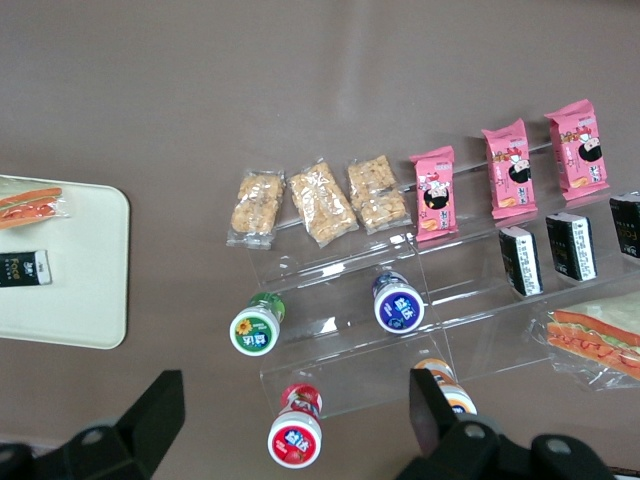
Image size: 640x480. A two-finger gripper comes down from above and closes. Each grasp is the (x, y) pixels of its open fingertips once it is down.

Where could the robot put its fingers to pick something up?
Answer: [[232, 308], [285, 340]]

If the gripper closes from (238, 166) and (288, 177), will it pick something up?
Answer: No

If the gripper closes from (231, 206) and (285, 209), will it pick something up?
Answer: Yes

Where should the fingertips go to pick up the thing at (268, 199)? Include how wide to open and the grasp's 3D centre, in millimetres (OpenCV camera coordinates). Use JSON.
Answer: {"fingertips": [[231, 203], [285, 214]], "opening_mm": 82, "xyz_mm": [-98, -47, 573]}

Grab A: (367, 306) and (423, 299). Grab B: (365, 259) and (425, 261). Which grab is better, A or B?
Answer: A

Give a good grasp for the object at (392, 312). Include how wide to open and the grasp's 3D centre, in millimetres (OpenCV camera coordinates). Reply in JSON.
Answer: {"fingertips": [[367, 315], [425, 289]], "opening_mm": 76, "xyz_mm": [86, 74, 462]}

